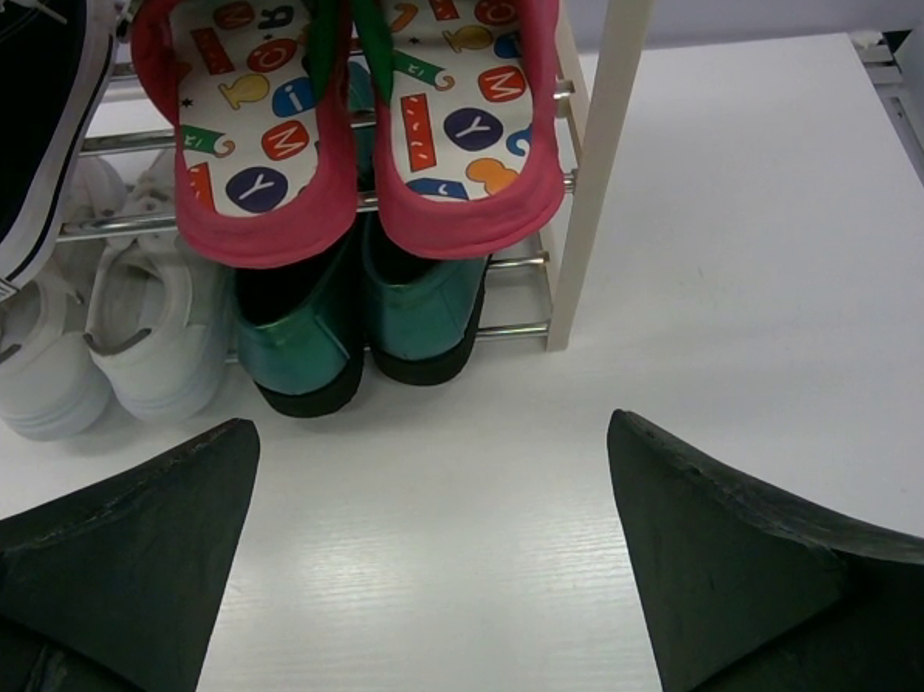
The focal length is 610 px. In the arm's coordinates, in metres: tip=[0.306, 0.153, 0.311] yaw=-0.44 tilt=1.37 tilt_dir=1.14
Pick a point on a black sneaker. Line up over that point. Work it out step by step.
Black sneaker: pixel (34, 44)
Spot straight below the gripper: (483, 588)
Error right in the picture ≈ -0.205 m
Error up in the picture ≈ 0.227 m
Picture right, in the arm's axes = (cos(yaw), sin(yaw)) = (cos(-0.44), sin(-0.44)) = (0.905, -0.426)
Picture up, in the arm's axes = (-sin(yaw), cos(yaw)) = (0.426, 0.905)
Move = error right · picture right + error up · picture up = -0.205 · (0.905, -0.426) + 0.227 · (0.426, 0.905) = (-0.089, 0.293) m
Goal = tip + move = (0.306, 0.153) + (-0.089, 0.293) = (0.217, 0.446) m
Length of the move = √((-0.089)² + 0.293²) = 0.306 m
Already lined up (within 0.02 m)? 0.306 ≥ 0.02, so no
